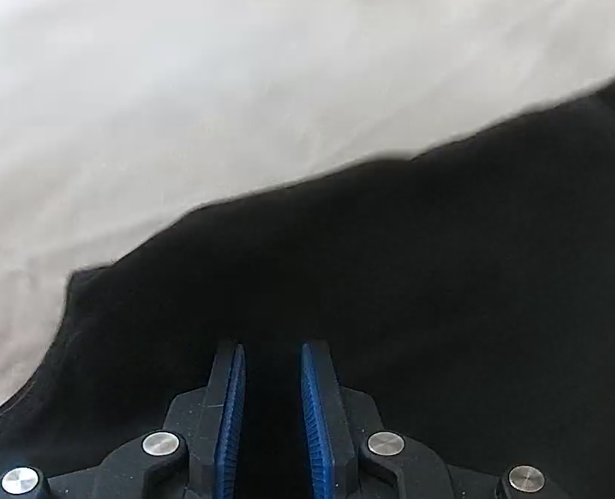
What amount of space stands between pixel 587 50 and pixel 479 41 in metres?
0.187

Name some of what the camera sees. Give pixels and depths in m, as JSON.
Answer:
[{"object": "white bed", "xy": [134, 54], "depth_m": 0.271}]

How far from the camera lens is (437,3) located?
0.384 m

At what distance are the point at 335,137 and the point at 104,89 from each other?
144 mm

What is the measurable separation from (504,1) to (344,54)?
266 mm

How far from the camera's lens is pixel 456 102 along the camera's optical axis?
1.017 feet

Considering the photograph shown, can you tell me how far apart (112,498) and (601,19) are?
0.717 meters

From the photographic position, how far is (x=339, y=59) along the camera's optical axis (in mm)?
306

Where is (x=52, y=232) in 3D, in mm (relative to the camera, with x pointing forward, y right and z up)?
(201, -123, 8)

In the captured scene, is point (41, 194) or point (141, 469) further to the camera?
point (41, 194)

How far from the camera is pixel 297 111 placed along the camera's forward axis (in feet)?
0.891

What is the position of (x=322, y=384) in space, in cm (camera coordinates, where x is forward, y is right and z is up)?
(10.3, 0.4, -3.1)

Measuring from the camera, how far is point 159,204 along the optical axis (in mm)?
221

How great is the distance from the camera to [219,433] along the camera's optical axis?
0.082 metres

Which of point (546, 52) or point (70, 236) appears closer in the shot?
point (70, 236)

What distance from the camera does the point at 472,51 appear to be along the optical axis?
0.352m

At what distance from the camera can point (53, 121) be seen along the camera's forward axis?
0.232m

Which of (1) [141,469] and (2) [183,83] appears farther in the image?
(2) [183,83]
